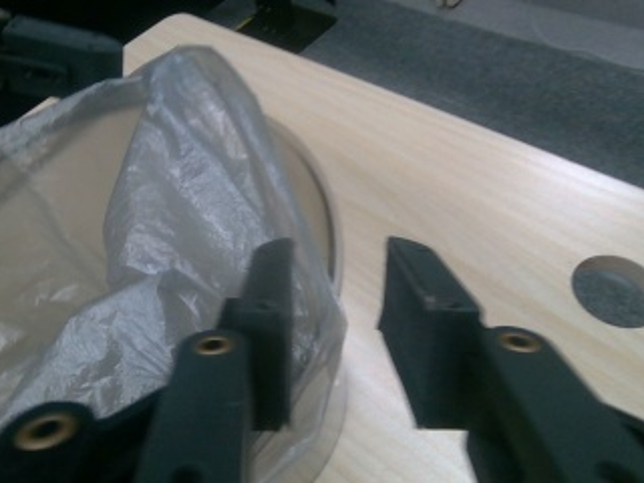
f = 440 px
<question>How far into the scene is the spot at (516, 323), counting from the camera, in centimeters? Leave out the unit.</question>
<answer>27.1</answer>
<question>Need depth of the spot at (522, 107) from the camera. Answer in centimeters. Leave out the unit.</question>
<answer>125.4</answer>
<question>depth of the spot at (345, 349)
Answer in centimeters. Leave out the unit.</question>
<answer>27.4</answer>
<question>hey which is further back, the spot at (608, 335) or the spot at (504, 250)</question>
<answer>spot at (504, 250)</answer>
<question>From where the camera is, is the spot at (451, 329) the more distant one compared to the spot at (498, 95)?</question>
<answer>No.</answer>
